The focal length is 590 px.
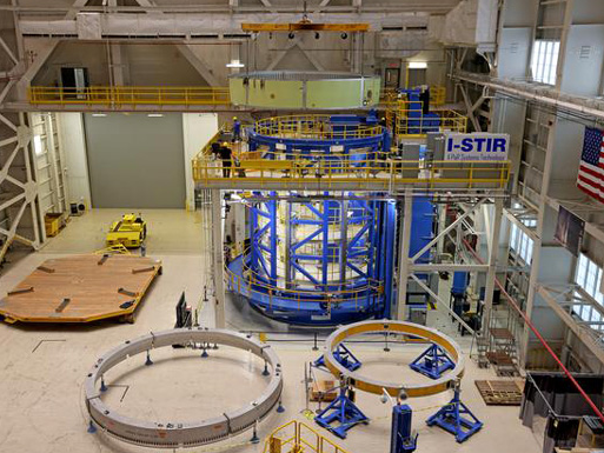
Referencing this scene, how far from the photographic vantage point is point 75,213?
32.1 metres

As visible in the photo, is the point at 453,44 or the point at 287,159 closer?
the point at 287,159

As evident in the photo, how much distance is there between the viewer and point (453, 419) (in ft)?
49.1

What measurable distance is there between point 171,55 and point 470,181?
1816 cm

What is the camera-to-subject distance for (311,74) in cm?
2495

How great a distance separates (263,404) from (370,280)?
7496mm

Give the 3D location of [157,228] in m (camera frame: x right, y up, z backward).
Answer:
(-7.37, -0.12, -30.35)

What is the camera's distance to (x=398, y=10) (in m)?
26.7

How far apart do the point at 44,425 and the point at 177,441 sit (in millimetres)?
3840

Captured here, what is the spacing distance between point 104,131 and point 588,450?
27.4m

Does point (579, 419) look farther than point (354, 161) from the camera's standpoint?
No

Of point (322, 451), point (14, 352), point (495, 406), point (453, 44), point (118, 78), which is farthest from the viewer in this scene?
point (118, 78)

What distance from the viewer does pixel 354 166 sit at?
18.8m

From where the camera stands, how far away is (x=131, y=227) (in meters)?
28.1

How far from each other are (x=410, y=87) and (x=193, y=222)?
509 inches

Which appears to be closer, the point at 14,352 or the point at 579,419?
the point at 579,419

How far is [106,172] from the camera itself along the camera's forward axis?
3262cm

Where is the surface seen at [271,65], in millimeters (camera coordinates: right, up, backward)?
(-1408, 7431, -27390)

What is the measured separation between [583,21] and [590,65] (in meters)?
1.11

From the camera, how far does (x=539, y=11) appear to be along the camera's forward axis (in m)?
19.0

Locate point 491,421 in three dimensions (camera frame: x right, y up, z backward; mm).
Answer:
(4851, -5001, -15088)

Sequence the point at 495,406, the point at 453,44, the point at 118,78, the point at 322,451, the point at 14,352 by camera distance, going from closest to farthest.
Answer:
the point at 322,451
the point at 495,406
the point at 14,352
the point at 453,44
the point at 118,78

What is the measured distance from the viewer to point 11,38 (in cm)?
2599
